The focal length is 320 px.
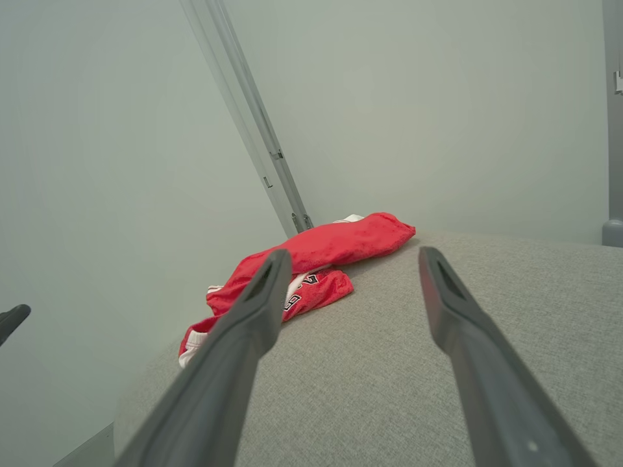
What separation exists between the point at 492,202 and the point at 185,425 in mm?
806

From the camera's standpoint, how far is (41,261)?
744 mm

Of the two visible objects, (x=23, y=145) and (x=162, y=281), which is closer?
(x=23, y=145)

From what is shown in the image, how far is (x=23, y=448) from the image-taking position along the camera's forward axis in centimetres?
74.6

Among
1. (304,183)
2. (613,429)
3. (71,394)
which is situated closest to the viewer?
(613,429)

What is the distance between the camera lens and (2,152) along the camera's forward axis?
2.228ft

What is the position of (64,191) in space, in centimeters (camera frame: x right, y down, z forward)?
(-54.2, -9.4, 74.8)

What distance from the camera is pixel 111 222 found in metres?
0.81

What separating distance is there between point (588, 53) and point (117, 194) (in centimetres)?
99.6

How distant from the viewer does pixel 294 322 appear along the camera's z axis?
0.42 metres

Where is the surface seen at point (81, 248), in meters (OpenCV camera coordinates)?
(-0.527, 0.035, 0.781)

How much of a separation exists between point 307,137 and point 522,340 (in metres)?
0.97

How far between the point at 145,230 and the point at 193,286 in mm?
200

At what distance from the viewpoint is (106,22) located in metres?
0.74

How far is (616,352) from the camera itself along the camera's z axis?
0.21m

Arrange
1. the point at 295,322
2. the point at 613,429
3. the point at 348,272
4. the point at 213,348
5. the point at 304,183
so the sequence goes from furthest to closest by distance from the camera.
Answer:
the point at 304,183 → the point at 348,272 → the point at 295,322 → the point at 613,429 → the point at 213,348

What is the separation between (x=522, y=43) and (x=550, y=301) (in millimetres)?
510

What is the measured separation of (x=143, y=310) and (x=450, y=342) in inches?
37.06

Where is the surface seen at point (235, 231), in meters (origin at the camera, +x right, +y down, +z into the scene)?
(-0.224, -0.005, 0.987)

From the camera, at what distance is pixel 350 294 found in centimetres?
42.1

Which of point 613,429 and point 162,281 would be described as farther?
point 162,281

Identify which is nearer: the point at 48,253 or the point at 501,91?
the point at 501,91

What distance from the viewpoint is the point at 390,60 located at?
74.5 centimetres
